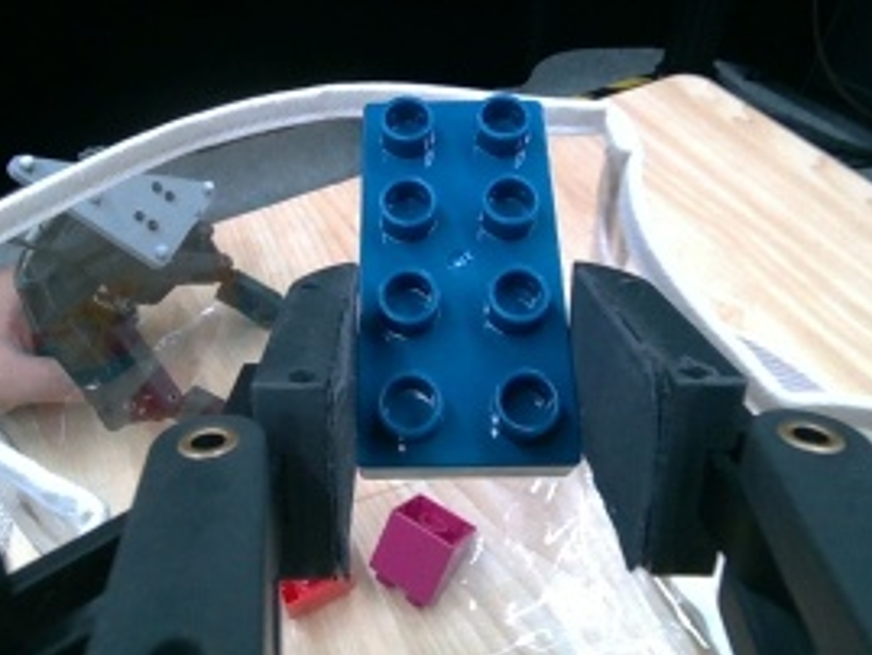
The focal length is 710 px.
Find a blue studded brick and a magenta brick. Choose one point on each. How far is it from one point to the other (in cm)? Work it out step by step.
Blue studded brick: pixel (465, 277), depth: about 12.5 cm
Magenta brick: pixel (416, 543), depth: about 29.5 cm
Offset in the image plane: about 11.4 cm
Depth offset = 29.5 - 12.5 = 17.0 cm
Distance = sqrt(offset in the image plane^2 + depth offset^2) = sqrt(11.4^2 + 17.0^2) = 20.5 cm
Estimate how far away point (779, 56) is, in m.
1.529
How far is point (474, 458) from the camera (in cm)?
10.0
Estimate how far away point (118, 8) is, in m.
1.146
